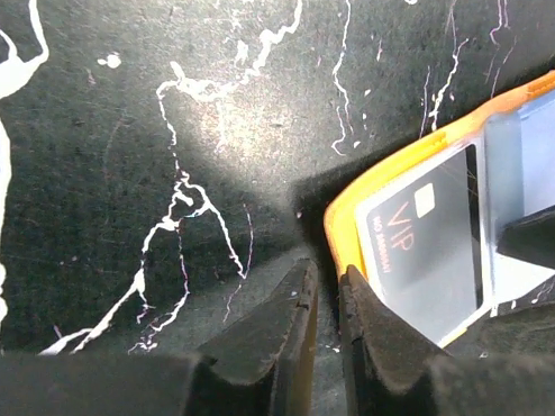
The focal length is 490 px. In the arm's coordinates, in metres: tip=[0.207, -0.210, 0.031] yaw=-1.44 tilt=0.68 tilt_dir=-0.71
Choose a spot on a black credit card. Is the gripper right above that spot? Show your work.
Black credit card: at (424, 226)
Spot straight below the gripper: (299, 248)
Gap right in the picture ≈ 0.045 m
Gap up in the picture ≈ 0.001 m
Picture right, in the arm's axes = (cos(yaw), sin(yaw)) = (cos(-1.44), sin(-1.44)) = (0.130, -0.991)
Picture up, in the arm's axes = (-sin(yaw), cos(yaw)) = (0.991, 0.130)
Move = gap right × picture right + gap up × picture up = 0.045 × (0.130, -0.991) + 0.001 × (0.991, 0.130) = (0.007, -0.044) m
Goal = tip + move = (0.207, -0.210) + (0.007, -0.044) = (0.214, -0.254) m
Length of the move = √(0.007² + (-0.044)²) = 0.045 m
Lined up (within 0.02 m)? 0.045 ≥ 0.02, so no
